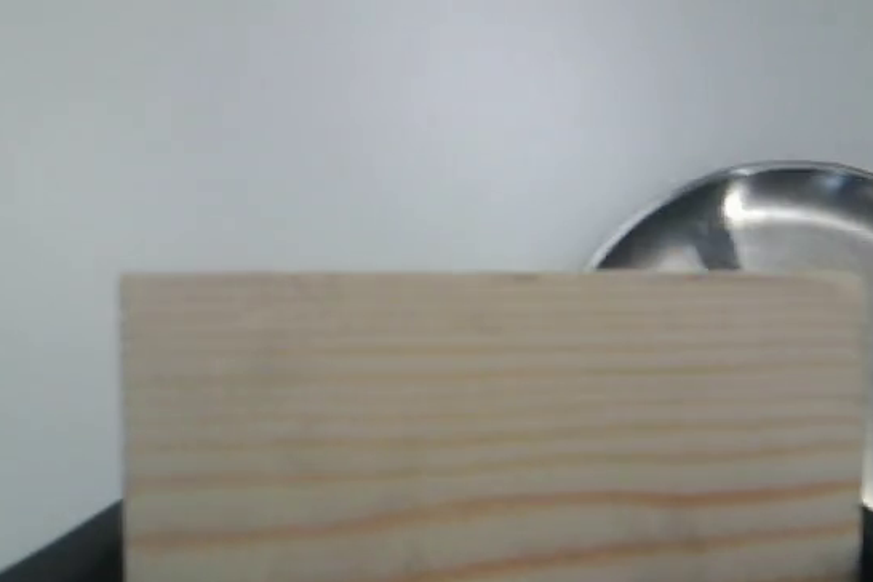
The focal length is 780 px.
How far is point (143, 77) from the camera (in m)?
0.373
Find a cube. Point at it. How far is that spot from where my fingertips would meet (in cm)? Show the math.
Where the fingertips would meet: at (486, 558), depth: about 12.0 cm
Cube: at (494, 512), depth: about 7.9 cm
Ahead = object depth - fingertip depth = 7.9 - 12.0 = -4.1 cm
Right of the fingertips: about 0.0 cm
Down from the fingertips: about -1.5 cm
Distance = sqrt(ahead^2 + right^2 + down^2) = sqrt((-4.1)^2 + 0.0^2 + (-1.5)^2) = 4.4 cm
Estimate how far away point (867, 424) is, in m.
0.376
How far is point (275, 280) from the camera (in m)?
0.077
